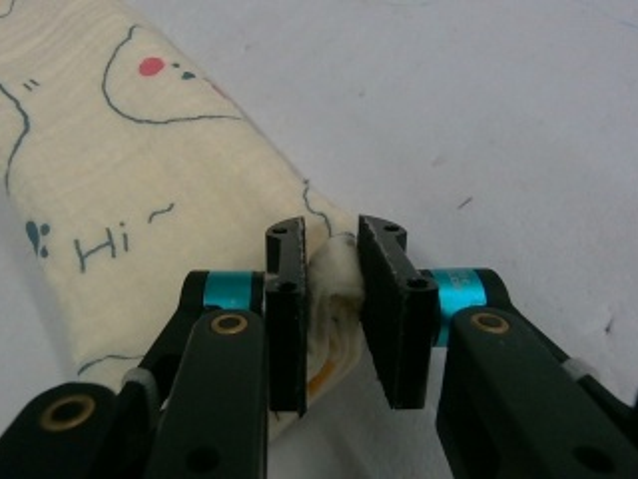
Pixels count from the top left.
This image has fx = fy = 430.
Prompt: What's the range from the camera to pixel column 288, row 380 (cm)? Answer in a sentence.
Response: The z-distance from the camera to pixel column 288, row 380 is 7.3 centimeters.

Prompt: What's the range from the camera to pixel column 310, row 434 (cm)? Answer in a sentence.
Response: The z-distance from the camera to pixel column 310, row 434 is 9.8 centimeters.

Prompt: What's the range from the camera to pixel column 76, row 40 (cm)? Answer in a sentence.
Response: The z-distance from the camera to pixel column 76, row 40 is 13.9 centimeters.

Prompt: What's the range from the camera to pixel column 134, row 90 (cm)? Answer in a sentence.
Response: The z-distance from the camera to pixel column 134, row 90 is 12.2 centimeters.

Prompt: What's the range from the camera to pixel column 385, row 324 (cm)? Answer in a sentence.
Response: The z-distance from the camera to pixel column 385, row 324 is 7.8 centimeters.

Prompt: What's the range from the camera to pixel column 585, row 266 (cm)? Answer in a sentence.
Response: The z-distance from the camera to pixel column 585, row 266 is 10.5 centimeters.

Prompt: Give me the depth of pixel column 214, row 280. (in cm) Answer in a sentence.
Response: Looking through the camera, pixel column 214, row 280 is about 8.0 centimeters away.

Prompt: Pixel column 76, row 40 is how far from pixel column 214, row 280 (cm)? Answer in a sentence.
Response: The vector from pixel column 214, row 280 to pixel column 76, row 40 has a length of 11.4 centimeters.

